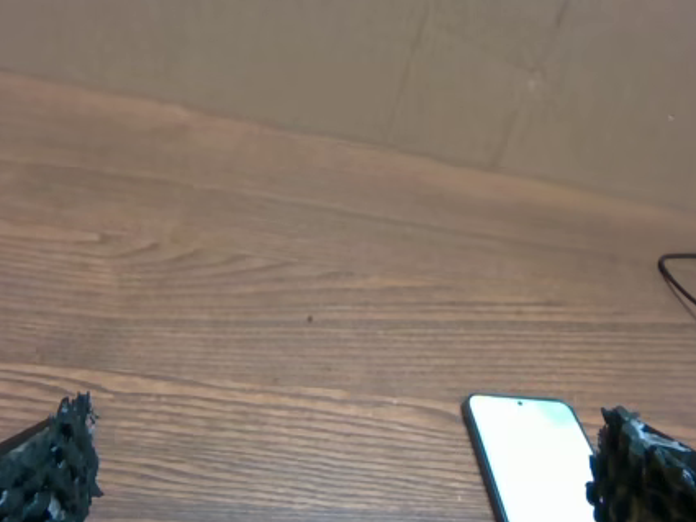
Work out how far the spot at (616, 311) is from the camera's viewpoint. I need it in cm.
47.0 cm

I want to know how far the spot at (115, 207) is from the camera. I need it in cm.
40.9 cm

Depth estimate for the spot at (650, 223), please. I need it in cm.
65.8 cm

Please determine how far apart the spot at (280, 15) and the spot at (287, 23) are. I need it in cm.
1.0 cm

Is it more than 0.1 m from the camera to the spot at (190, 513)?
yes

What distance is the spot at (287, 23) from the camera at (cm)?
54.8 cm

